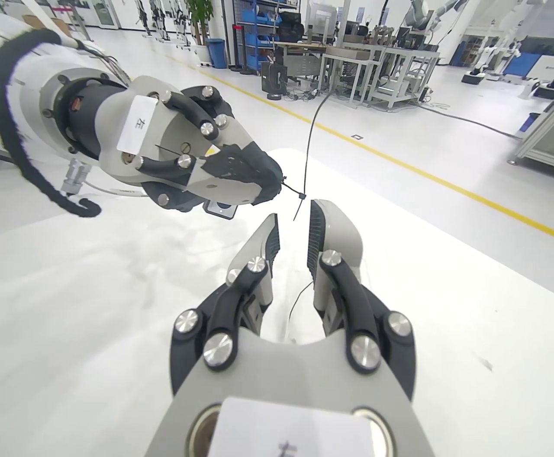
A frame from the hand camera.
What distance separates the spot at pixel x=433, y=53 from the camera? Answer: 298 cm
Straight-line distance, the spot at pixel x=426, y=215 to the spot at pixel x=327, y=163? Answer: 96 cm
Which one is more distant from the lens: the spot at pixel x=133, y=404 or the spot at pixel x=398, y=257? Answer: The spot at pixel x=398, y=257
Is the separation between the spot at pixel x=426, y=215 and the camera under 75 cm? Answer yes or no. Answer: No
What's the camera depth reading for the spot at pixel x=269, y=47? Answer: 392 cm
Find the distance between the spot at pixel x=327, y=163 and the camera. Answer: 191 cm
Please determine how far apart the spot at pixel x=64, y=275 and the spot at pixel x=269, y=47 are. Answer: 507 cm
